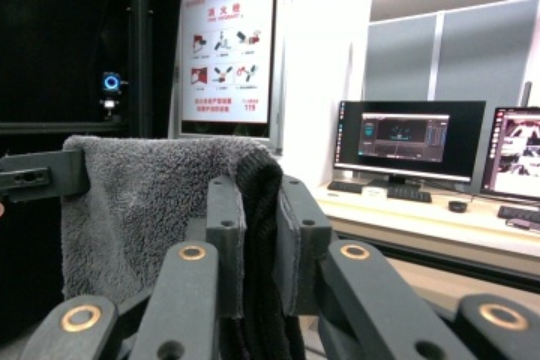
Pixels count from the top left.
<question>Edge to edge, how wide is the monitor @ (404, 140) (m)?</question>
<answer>0.352 metres</answer>
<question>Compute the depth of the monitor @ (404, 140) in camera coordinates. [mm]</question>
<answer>1543 millimetres</answer>
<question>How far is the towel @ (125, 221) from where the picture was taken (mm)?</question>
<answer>145 millimetres</answer>
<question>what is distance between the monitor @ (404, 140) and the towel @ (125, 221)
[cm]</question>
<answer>167.5 centimetres</answer>
